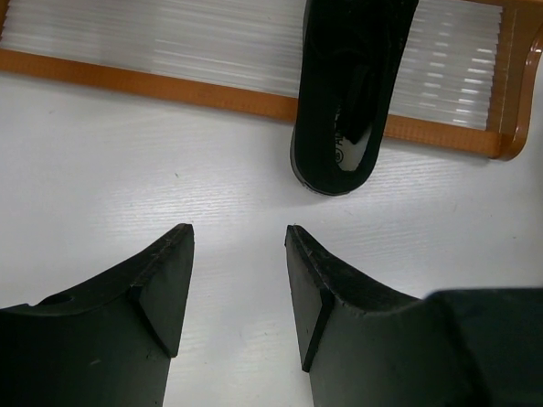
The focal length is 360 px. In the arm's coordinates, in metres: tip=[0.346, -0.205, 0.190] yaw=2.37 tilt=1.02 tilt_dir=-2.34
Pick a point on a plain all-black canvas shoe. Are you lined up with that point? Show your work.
Plain all-black canvas shoe: at (356, 25)
Spot straight below the gripper: (249, 236)
Gap right in the picture ≈ 0.076 m
Gap up in the picture ≈ 0.140 m
Picture right, in the arm's axes = (cos(yaw), sin(yaw)) = (cos(2.37), sin(2.37)) = (-0.717, 0.697)
Picture up, in the arm's axes = (-sin(yaw), cos(yaw)) = (-0.697, -0.717)
Move = gap right × picture right + gap up × picture up = 0.076 × (-0.717, 0.697) + 0.140 × (-0.697, -0.717) = (-0.152, -0.047) m
New position = tip + move = (0.346, -0.205) + (-0.152, -0.047) = (0.194, -0.252) m
Length of the move = √((-0.152)² + (-0.047)²) = 0.159 m
Lined up (within 0.02 m)? 0.159 ≥ 0.02, so no
